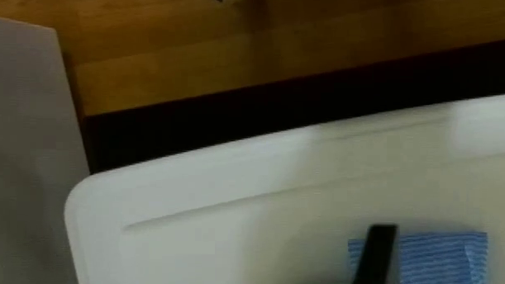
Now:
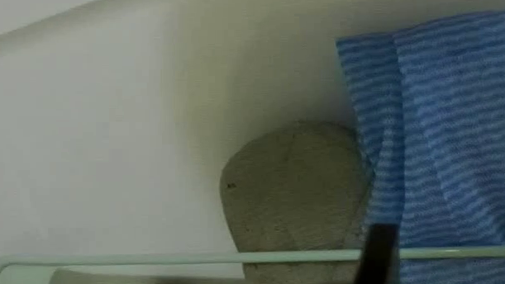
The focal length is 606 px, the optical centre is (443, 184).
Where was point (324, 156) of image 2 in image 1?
out of view
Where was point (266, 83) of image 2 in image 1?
[302, 262]
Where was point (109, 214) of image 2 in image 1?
out of view
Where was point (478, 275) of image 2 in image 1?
out of view
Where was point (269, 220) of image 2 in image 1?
out of view
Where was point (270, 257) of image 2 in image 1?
out of view
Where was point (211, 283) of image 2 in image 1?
out of view
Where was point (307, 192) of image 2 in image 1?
out of view
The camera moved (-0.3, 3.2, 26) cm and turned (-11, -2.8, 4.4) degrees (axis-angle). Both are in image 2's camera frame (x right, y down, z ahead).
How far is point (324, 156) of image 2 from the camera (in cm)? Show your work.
In image 1: out of view, so can't triangulate
Depth by eye ≈ 35.7 cm
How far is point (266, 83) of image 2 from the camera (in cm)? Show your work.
In image 1: (302, 262)
Lens distortion: small
With the camera's turn undone = (302, 262) rotated by (11, 2.8, -4.4) degrees = (336, 154)
Disparity in y = 154 - 83 = 71 px
Pixels from centre = 154 - 184 = -30 px
Depth = (focal length · move down - pixels from centre · move ahead) / disparity = (606 · 3.2 - (-30) · 26) / 71 = (1939.2 - (-780)) / 71 = 2719.2 / 71 = 38.3 cm
